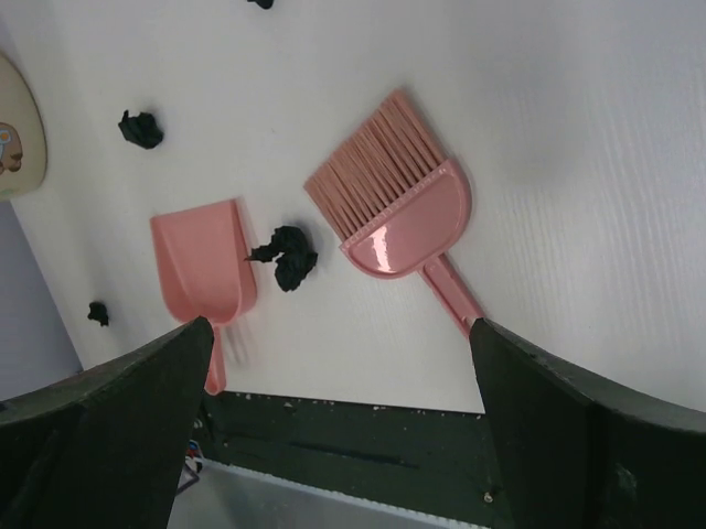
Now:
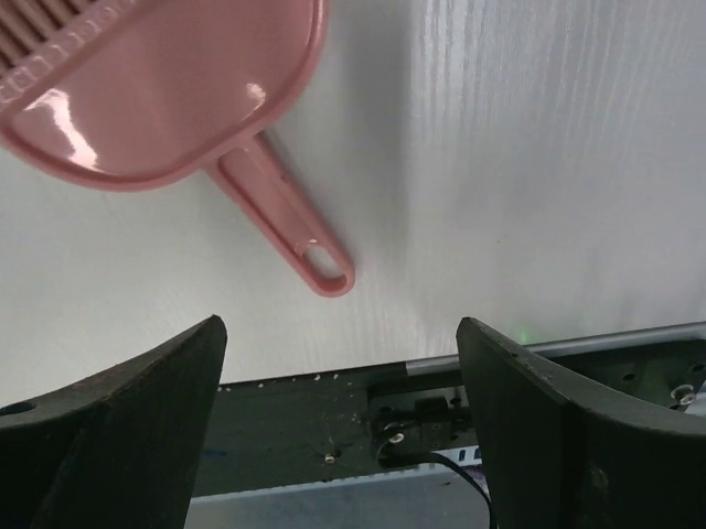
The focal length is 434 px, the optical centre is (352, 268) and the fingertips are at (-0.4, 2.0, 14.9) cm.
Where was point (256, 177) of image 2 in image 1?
[440, 276]
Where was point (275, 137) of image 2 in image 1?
[450, 257]
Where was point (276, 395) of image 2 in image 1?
[452, 425]
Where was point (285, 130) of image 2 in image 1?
[455, 255]
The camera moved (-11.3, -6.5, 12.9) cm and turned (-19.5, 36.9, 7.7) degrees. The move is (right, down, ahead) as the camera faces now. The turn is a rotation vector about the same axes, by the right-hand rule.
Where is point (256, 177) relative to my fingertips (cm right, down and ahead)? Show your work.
Same point in image 1: (440, 276)
Lens distortion: small
With the camera's turn undone = (440, 276) rotated by (19.5, -36.9, -7.7) degrees = (128, 119)
Shift in x = 128 - 256 = -128 px
Pixels from centre = 128 - 352 = -224 px
Depth = (focal length * move right - pixels from centre * move ahead) / shift = (434 * (-11.3) - (-224) * 12.9) / (-128) = (-4904.2 - (-2889.6)) / (-128) = -2014.6 / (-128) = 15.7 cm
Right of the camera = (x - centre x) * depth / focal length = (256 - 352) * 15.7 / 434 = -3.5 cm
Down from the camera = (y - centre y) * depth / focal length = (177 - 268) * 15.7 / 434 = -3.3 cm
Offset = (right, down, depth) - fingertips = (-3.5, -3.3, 15.7) - (-0.4, 2.0, 14.9) = (-3.1, -5.3, 0.8) cm
Between the fingers? no
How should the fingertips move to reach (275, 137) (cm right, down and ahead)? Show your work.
Same point in image 1: (450, 257)
Lens distortion: small
With the camera's turn undone = (450, 257) rotated by (19.5, -36.9, -7.7) degrees = (136, 96)
Shift in x = 136 - 275 = -139 px
Pixels from centre = 136 - 352 = -216 px
Depth = (focal length * move right - pixels from centre * move ahead) / shift = (434 * (-11.3) - (-216) * 12.9) / (-139) = (-4904.2 - (-2786.4)) / (-139) = -2117.8 / (-139) = 15.2 cm
Right of the camera = (x - centre x) * depth / focal length = (275 - 352) * 15.2 / 434 = -2.7 cm
Down from the camera = (y - centre y) * depth / focal length = (137 - 268) * 15.2 / 434 = -4.6 cm
Offset = (right, down, depth) - fingertips = (-2.7, -4.6, 15.2) - (-0.4, 2.0, 14.9) = (-2.3, -6.6, 0.3) cm
Between the fingers? no
